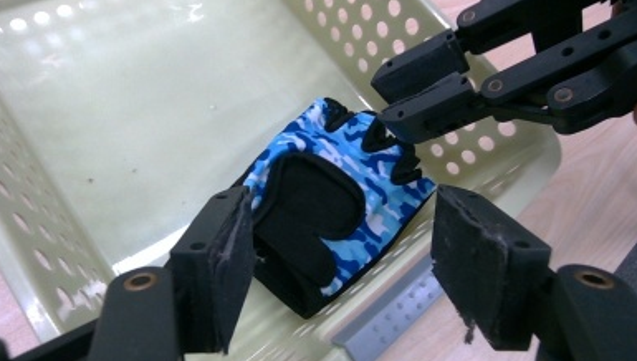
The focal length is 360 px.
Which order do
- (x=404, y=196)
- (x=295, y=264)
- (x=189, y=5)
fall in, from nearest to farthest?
(x=295, y=264) → (x=404, y=196) → (x=189, y=5)

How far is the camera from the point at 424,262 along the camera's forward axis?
140 millimetres

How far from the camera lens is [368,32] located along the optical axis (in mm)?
224

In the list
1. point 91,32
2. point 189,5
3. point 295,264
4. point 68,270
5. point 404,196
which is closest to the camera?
point 68,270

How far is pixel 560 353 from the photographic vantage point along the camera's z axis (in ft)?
0.190

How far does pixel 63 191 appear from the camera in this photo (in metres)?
0.188

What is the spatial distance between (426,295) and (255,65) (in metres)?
0.189

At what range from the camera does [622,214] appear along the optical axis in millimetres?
275

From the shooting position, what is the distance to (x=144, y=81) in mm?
224

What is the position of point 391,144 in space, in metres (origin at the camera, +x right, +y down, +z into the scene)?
(0.043, -0.021, 0.212)

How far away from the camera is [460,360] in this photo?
204mm

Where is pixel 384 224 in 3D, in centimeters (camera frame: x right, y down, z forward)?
(3.6, 2.4, 19.6)

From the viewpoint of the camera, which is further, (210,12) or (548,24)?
(210,12)

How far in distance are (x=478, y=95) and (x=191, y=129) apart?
16.1 cm

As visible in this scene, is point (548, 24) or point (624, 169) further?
point (624, 169)

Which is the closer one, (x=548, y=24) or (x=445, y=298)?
(x=548, y=24)

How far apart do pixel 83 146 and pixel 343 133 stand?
5.82 inches

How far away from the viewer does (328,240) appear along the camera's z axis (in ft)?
0.605

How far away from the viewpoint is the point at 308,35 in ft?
0.882

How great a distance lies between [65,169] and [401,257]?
18.1cm

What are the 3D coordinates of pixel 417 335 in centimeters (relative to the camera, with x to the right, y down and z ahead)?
(5.7, 8.8, 20.3)

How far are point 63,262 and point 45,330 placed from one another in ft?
0.140

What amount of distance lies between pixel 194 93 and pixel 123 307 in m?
0.192
